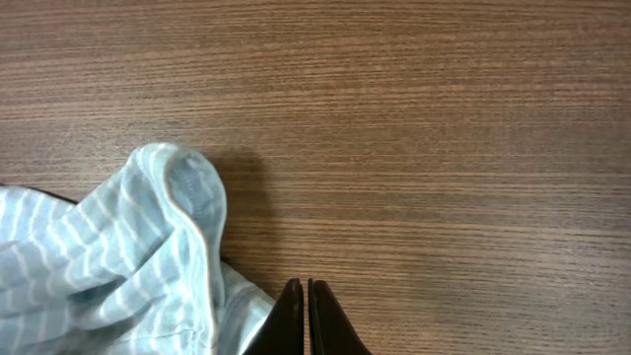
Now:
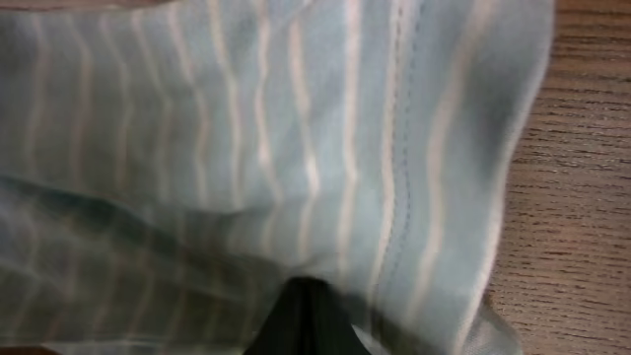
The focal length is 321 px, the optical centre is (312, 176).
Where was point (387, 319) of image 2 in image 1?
out of view
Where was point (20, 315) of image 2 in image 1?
out of view
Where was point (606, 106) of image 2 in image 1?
[427, 266]
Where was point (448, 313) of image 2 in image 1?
out of view
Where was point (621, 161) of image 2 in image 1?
[441, 293]
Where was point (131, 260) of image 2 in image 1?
out of view
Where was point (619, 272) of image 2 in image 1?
out of view
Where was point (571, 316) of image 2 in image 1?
out of view
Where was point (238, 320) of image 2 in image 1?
out of view
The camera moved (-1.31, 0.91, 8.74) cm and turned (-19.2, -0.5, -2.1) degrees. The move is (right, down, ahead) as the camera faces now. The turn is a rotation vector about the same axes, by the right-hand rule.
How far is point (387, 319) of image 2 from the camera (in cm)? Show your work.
Same point in image 1: out of view, so can't triangulate
Estimated depth: about 9.5 cm
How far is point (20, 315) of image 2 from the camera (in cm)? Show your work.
Same point in image 1: out of view, so can't triangulate
Estimated depth: about 11.2 cm
